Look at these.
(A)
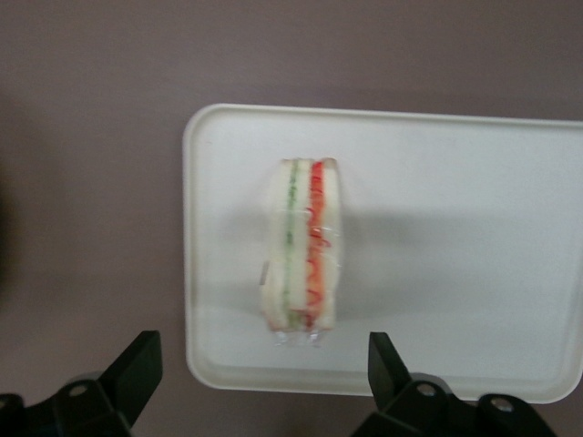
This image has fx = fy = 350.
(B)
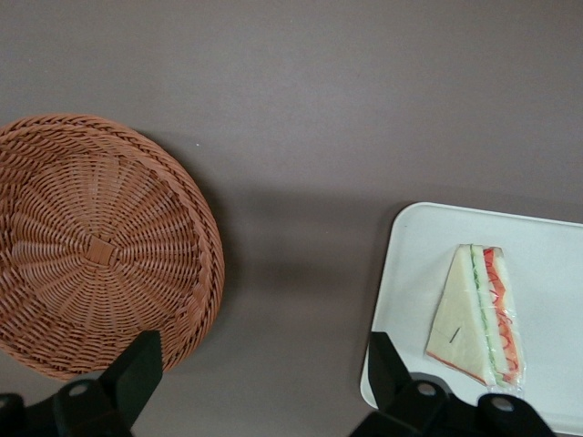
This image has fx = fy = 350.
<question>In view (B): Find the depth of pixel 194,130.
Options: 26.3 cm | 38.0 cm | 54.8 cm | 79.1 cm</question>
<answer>38.0 cm</answer>
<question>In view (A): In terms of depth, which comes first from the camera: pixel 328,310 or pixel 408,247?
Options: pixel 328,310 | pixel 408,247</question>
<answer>pixel 328,310</answer>
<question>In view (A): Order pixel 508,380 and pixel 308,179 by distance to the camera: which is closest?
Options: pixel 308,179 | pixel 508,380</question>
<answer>pixel 308,179</answer>
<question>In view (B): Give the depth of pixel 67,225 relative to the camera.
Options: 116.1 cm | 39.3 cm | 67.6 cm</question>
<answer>39.3 cm</answer>
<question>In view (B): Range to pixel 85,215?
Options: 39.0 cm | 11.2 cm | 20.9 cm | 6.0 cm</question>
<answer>39.0 cm</answer>
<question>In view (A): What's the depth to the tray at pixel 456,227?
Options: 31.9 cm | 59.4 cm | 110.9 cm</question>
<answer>31.9 cm</answer>
